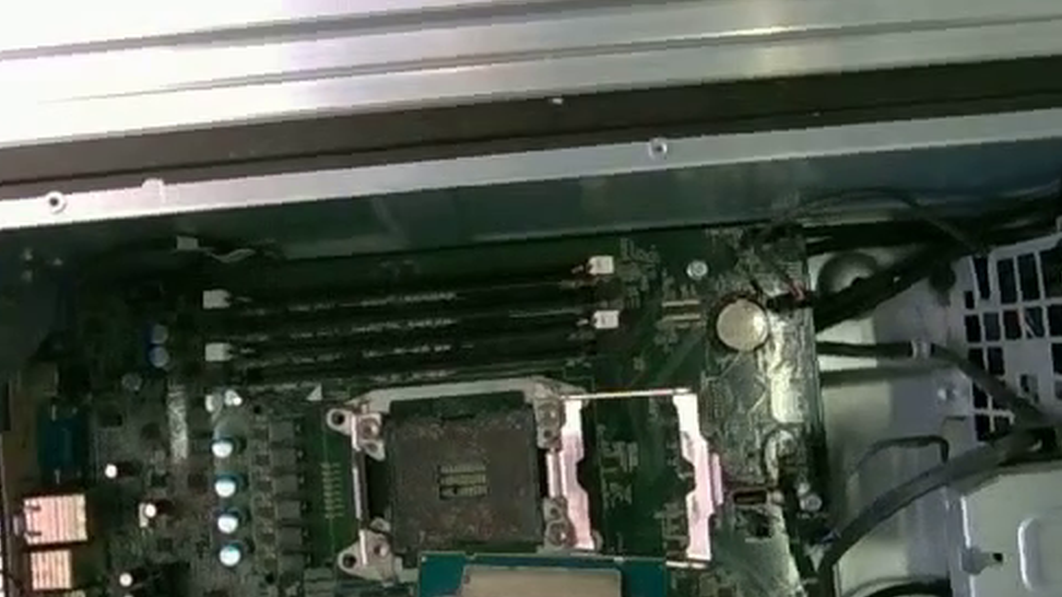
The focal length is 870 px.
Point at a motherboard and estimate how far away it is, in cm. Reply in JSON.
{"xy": [309, 429], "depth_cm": 34.2}
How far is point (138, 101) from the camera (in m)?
0.37
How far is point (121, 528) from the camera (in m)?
0.34
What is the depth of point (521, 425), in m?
0.34
